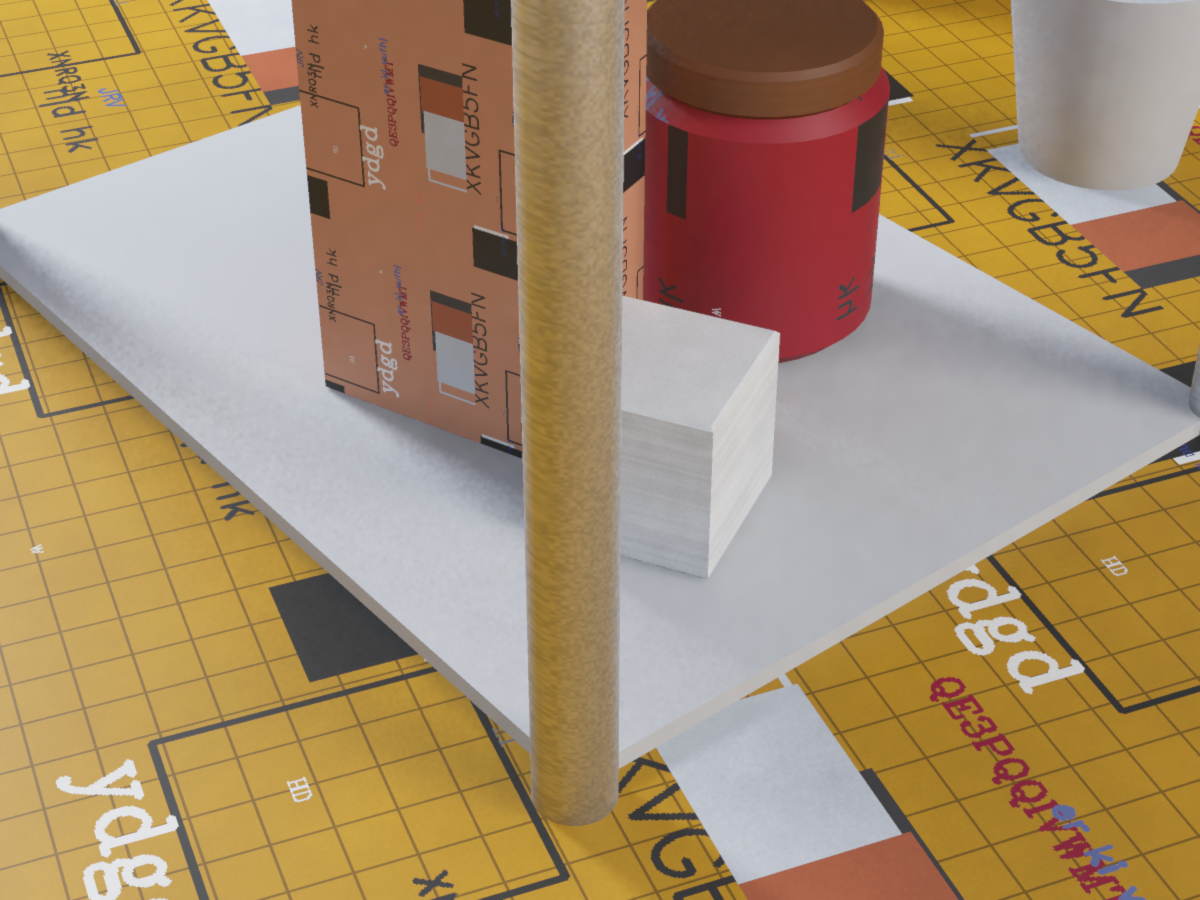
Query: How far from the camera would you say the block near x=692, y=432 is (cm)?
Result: 57.5 cm
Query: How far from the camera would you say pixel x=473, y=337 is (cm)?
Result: 63.1 cm
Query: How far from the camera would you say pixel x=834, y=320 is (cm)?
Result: 68.0 cm
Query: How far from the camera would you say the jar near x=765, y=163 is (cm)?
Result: 63.8 cm
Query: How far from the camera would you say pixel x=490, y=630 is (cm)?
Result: 58.6 cm
